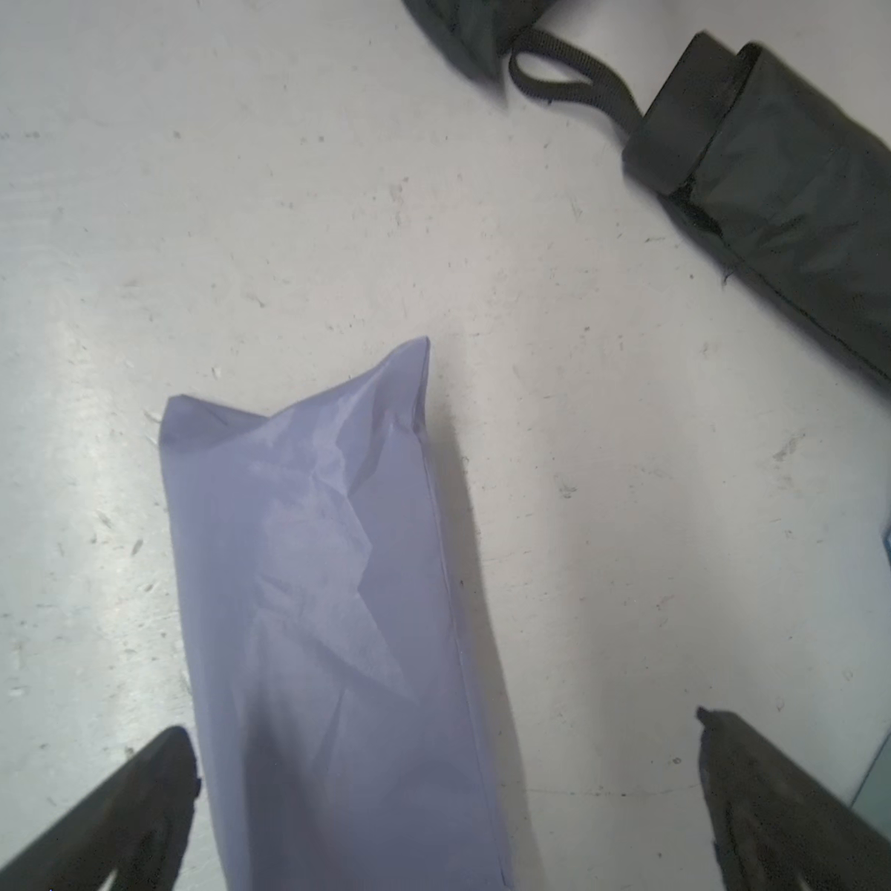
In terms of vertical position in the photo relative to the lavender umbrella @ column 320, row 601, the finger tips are further down.
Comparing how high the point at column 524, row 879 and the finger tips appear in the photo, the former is lower.
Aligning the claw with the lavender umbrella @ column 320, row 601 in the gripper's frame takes 2 centimetres to the left and 1 centimetre up.
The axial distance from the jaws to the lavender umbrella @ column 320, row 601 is 3 centimetres.
